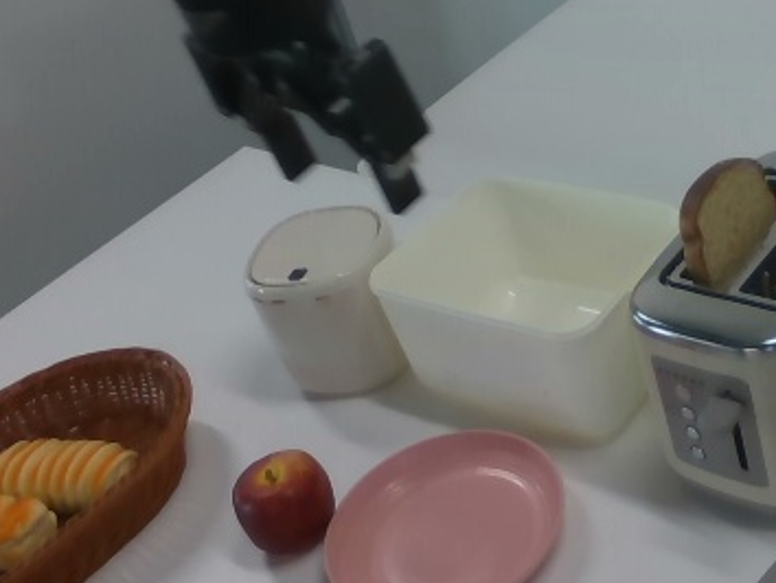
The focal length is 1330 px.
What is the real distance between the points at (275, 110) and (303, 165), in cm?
4.0
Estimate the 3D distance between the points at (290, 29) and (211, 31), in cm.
3.8
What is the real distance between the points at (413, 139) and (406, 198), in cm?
4.3
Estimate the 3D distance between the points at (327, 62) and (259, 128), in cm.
10.3
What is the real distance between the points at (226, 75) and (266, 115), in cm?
3.1
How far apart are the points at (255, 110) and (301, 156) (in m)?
0.058
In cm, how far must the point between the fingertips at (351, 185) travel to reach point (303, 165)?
4.3
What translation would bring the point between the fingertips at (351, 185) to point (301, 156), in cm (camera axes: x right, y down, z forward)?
-3.3, -1.7, 2.3
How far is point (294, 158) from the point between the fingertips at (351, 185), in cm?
4.4
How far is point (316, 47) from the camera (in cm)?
66.5
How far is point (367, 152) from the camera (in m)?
0.689
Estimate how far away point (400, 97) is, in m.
0.670
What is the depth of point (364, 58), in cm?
65.3
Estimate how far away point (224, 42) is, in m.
0.652
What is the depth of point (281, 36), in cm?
65.3
